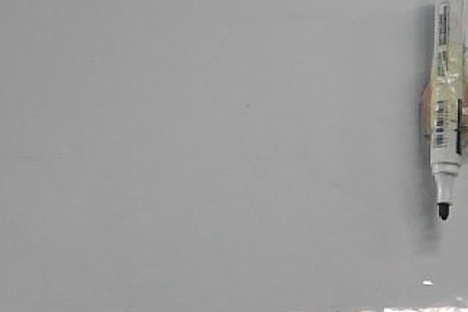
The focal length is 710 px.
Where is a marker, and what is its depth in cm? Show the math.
Pixel: (448, 71)
Edge pixels: (429, 84), (465, 87)
Apparent span = √((465 - 429)² + (87 - 84)²) = 36 px
Actual span ≈ 1.7 cm
Distance from the camera = focal length × actual span / apparent span = 710 × 1.7 / 36 = 33.5 cm
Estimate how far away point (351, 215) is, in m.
0.35
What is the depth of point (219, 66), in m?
0.37
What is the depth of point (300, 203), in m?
0.35
